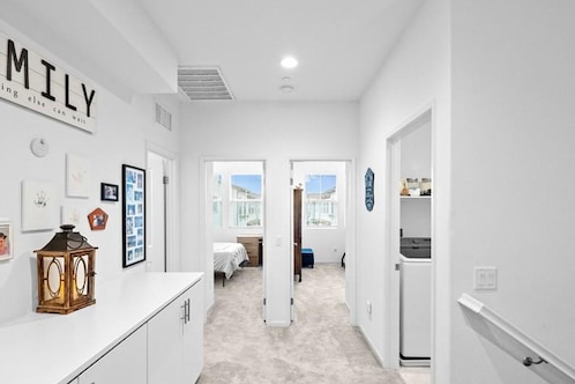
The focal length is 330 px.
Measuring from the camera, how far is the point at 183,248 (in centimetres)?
396

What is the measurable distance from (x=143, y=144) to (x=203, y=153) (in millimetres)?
1035

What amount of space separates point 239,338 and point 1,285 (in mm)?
2393

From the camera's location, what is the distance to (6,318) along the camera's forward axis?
147 cm

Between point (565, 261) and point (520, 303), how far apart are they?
0.31 m

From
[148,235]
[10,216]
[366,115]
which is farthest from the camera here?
[366,115]

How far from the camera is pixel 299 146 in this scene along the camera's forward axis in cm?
396

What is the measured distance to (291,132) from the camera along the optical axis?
3960mm

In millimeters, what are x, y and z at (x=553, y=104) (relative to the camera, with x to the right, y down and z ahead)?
(1348, -436, 1693)

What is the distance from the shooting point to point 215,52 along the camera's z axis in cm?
277

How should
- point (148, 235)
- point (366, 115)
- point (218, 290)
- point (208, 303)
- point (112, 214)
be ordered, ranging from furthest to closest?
point (218, 290)
point (208, 303)
point (366, 115)
point (148, 235)
point (112, 214)

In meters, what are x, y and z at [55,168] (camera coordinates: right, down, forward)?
(-1.28, -0.13, 1.85)

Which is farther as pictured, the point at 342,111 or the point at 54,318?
the point at 342,111

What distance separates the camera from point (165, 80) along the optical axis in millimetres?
2537

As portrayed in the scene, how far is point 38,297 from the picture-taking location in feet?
5.34

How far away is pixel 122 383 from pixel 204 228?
105 inches

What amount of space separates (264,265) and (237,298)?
1317mm

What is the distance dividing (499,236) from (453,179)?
14.9 inches

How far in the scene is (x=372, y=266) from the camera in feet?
10.6

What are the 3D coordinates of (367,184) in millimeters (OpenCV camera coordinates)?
(824, -68, 3392)

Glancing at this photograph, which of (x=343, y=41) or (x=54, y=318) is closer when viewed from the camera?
(x=54, y=318)

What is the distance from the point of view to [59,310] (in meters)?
1.59

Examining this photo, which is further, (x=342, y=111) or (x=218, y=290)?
(x=218, y=290)
